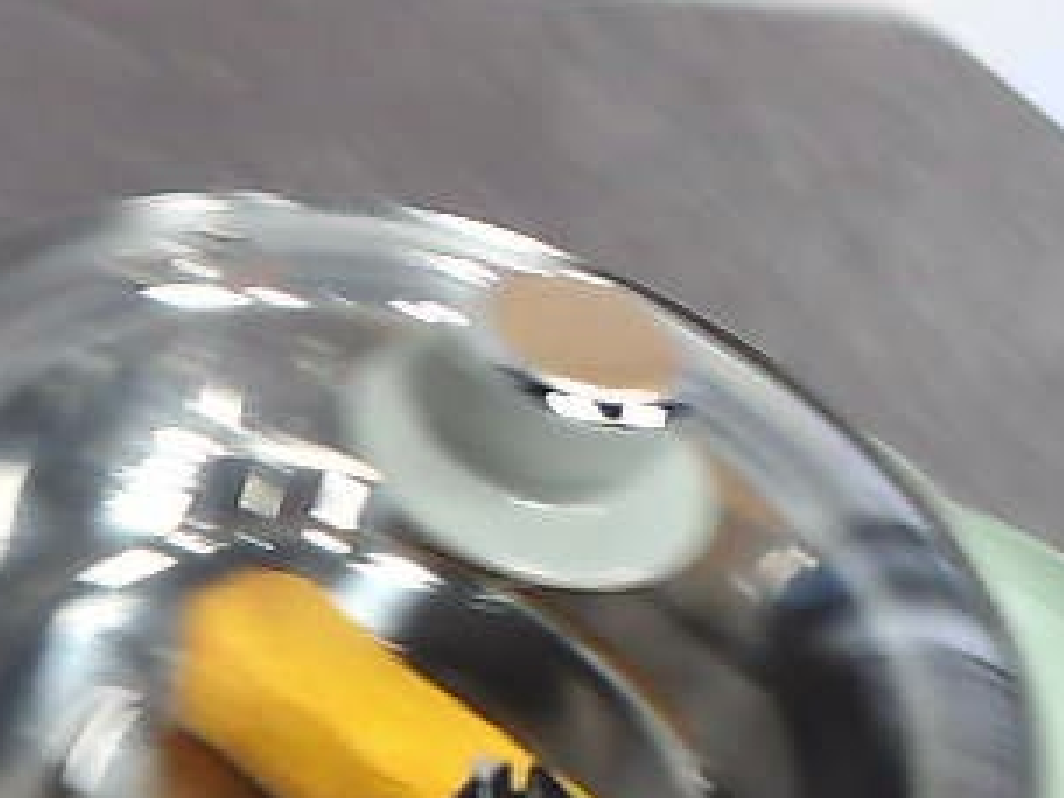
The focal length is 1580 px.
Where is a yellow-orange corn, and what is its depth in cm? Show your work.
Position in the image: (330, 708)
Edges: (274, 793), (388, 647)
Span in the image = √((388 − 274)² + (793 − 647)²) = 185 px
Real span ≈ 4.2 cm
Depth = focal length × real span / span in the image = 1580 × 4.2 / 185 = 35.9 cm
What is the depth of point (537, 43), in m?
0.871
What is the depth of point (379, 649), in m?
0.377
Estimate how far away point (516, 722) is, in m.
0.399
